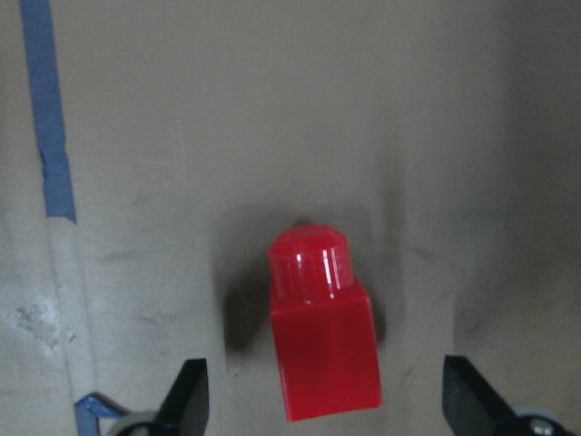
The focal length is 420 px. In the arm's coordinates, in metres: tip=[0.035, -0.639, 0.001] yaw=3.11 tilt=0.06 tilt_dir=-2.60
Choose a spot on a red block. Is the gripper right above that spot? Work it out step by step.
Red block: pixel (321, 318)
Going straight down, the gripper lands at: (323, 370)
Error right in the picture ≈ -0.003 m
Error up in the picture ≈ 0.029 m
Picture right, in the arm's axes = (cos(yaw), sin(yaw)) = (cos(3.11), sin(3.11)) = (-1.000, 0.032)
Picture up, in the arm's axes = (-sin(yaw), cos(yaw)) = (-0.032, -1.000)
Move = error right × picture right + error up × picture up = -0.003 × (-1.000, 0.032) + 0.029 × (-0.032, -1.000) = (0.002, -0.029) m
New position = tip + move = (0.035, -0.639) + (0.002, -0.029) = (0.037, -0.668) m
Distance to move = √(0.002² + (-0.029)²) = 0.029 m
Lined up (within 0.02 m)? 0.029 ≥ 0.02, so no
